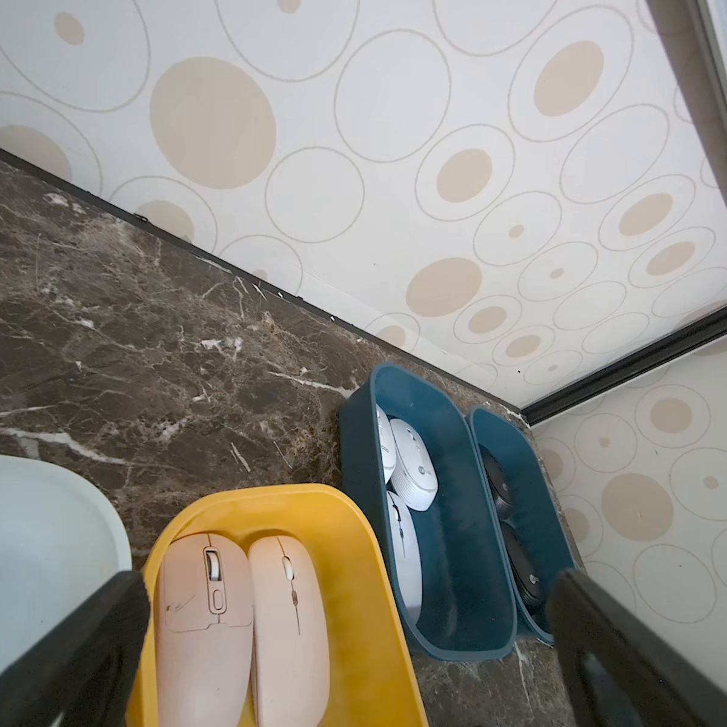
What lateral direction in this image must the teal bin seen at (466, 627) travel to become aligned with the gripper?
Left.

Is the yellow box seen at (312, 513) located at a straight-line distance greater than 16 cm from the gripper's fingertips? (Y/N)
Y.

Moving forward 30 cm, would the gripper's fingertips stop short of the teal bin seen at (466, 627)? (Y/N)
N.

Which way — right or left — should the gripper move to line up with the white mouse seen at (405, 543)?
Right.

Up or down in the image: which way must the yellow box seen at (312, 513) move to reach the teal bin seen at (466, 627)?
Down.

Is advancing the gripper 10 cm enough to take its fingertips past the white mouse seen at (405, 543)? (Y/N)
N.

